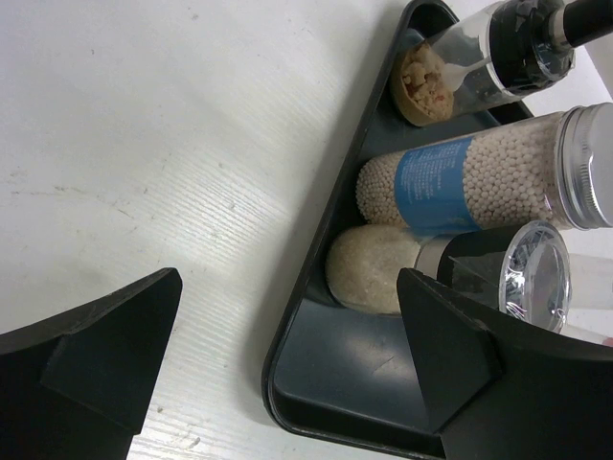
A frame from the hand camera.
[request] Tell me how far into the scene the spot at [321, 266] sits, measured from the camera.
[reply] 10.3in from the camera.
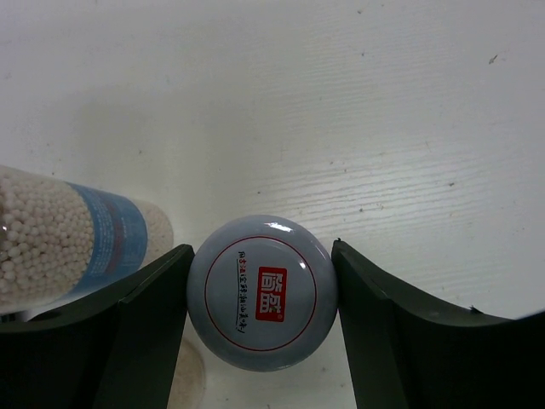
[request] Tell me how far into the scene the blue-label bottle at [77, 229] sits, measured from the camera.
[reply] 5.5in from the camera.
